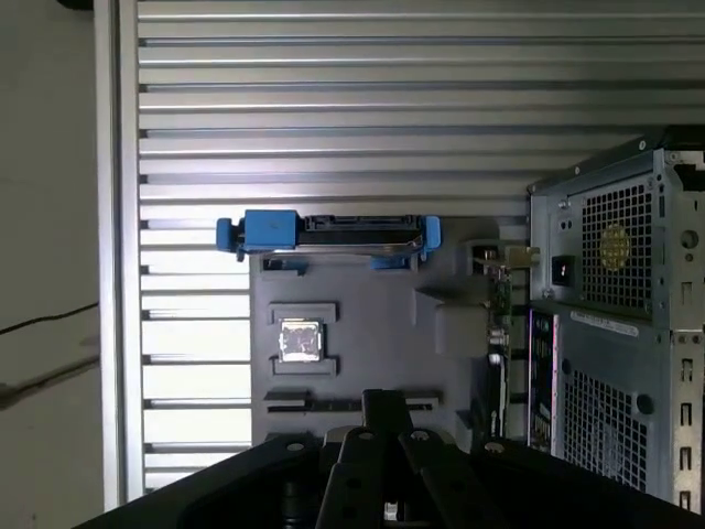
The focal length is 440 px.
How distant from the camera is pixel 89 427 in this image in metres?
1.181

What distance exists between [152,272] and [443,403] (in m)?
0.279

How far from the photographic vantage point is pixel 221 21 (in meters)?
0.377

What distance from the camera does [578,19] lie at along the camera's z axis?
380 mm

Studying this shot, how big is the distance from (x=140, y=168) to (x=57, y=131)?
1.049 m

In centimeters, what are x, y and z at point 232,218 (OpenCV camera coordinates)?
(-10.5, -4.4, 38.0)

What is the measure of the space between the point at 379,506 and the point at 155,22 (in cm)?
43.3

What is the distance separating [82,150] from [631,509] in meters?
1.401

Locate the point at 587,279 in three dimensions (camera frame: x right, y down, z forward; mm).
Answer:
(169, 7, 311)

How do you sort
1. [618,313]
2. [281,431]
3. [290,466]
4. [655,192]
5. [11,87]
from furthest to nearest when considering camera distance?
[11,87] → [281,431] → [618,313] → [655,192] → [290,466]

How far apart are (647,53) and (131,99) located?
455 millimetres

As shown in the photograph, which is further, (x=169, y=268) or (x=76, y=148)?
(x=76, y=148)

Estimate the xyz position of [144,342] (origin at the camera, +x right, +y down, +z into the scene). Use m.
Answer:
(-0.183, 0.064, 0.381)

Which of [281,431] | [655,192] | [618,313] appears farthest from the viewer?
[281,431]

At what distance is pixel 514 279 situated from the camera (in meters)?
0.384

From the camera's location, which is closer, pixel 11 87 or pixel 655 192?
pixel 655 192

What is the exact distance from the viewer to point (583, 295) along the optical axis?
0.320 m

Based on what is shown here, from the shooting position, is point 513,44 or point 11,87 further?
point 11,87

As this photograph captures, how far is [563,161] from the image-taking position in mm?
381

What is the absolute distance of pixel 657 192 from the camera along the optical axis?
22.1 centimetres

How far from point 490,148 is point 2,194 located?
1.344m

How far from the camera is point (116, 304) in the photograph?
379 millimetres

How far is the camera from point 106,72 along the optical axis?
1.223 feet
